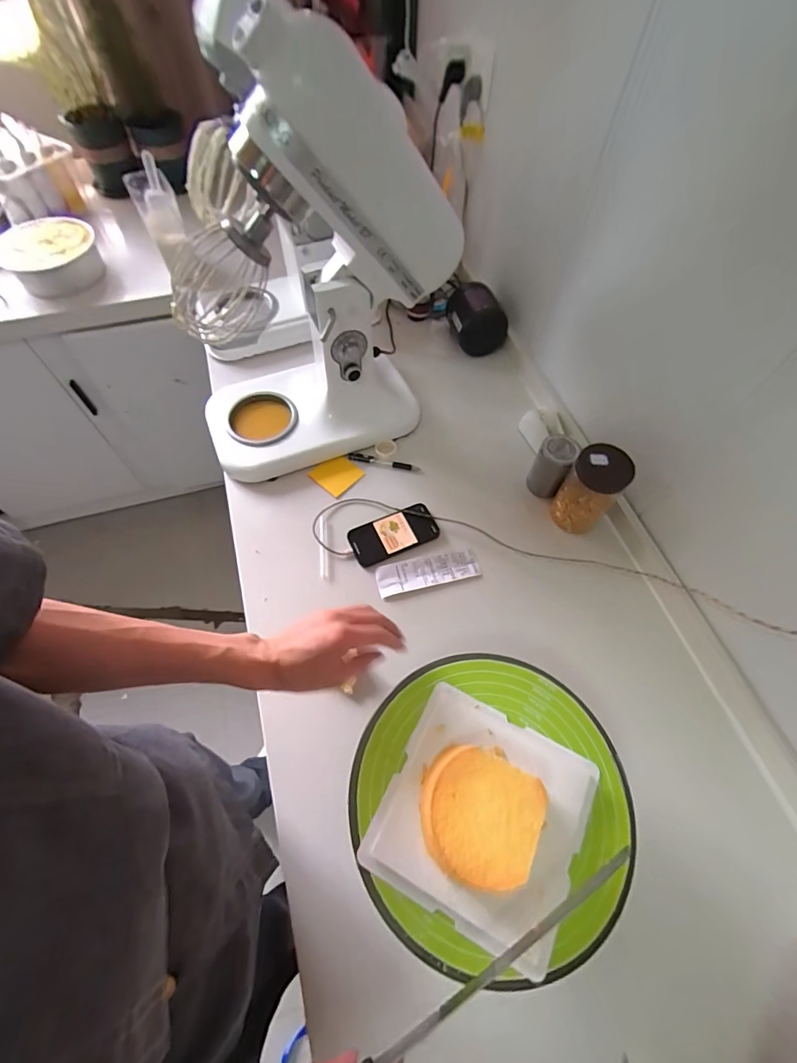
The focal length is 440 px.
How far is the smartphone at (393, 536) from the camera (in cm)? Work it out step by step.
Edge pixels: (352, 552), (434, 518)
True span across the view: about 15.2 cm
Apparent span = sqrt((434 - 352)^2 + (552 - 518)^2) = 89 px
Distance from the camera = focal length * true span / apparent span = 440 * 15.2 / 89 = 75.1 cm
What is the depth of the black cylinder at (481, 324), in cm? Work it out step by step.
Edge pixels: (477, 281), (477, 358)
True span across the view: about 16.5 cm
Apparent span = 358 - 281 = 77 px
Distance from the camera = focal length * true span / apparent span = 440 * 16.5 / 77 = 94.3 cm
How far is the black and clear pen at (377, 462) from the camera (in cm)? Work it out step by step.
Edge pixels: (347, 455), (419, 471)
True span across the view: about 13.9 cm
Apparent span = sqrt((419 - 347)^2 + (471 - 455)^2) = 74 px
Distance from the camera = focal length * true span / apparent span = 440 * 13.9 / 74 = 82.6 cm
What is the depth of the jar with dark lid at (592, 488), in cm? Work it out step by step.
Edge pixels: (618, 447), (562, 530)
True span across the view: about 16.4 cm
Apparent span = sqrt((618 - 562)^2 + (530 - 447)^2) = 100 px
Distance from the camera = focal length * true span / apparent span = 440 * 16.4 / 100 = 72.2 cm
